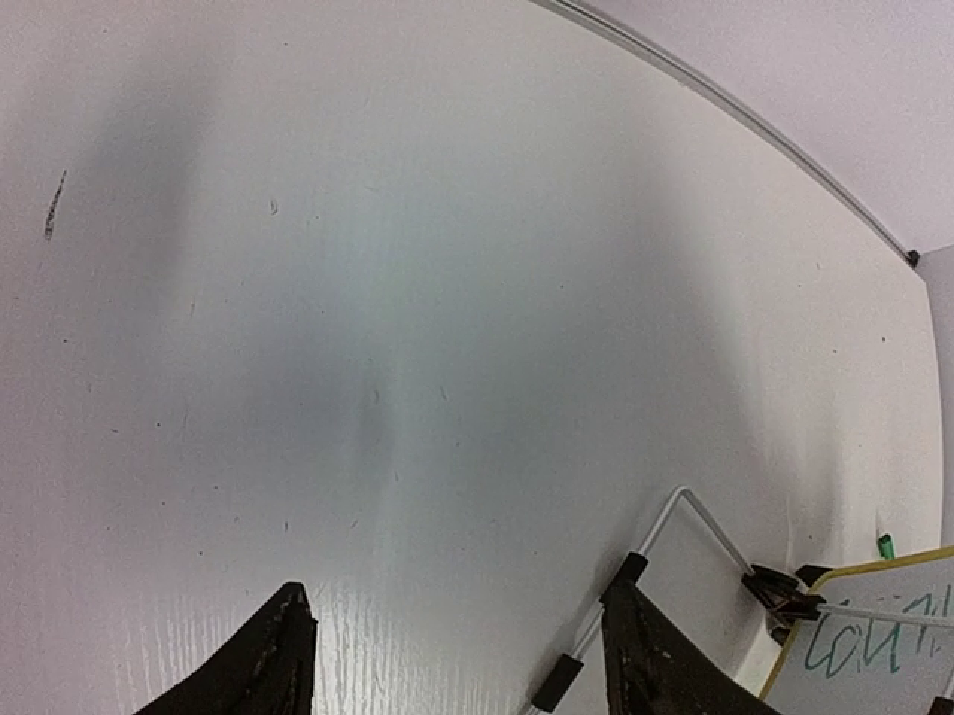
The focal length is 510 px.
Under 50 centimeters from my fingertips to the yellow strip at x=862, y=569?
yes
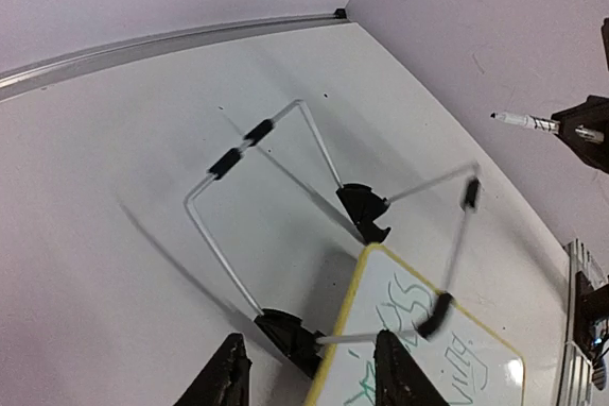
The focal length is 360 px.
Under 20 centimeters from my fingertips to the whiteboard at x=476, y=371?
no
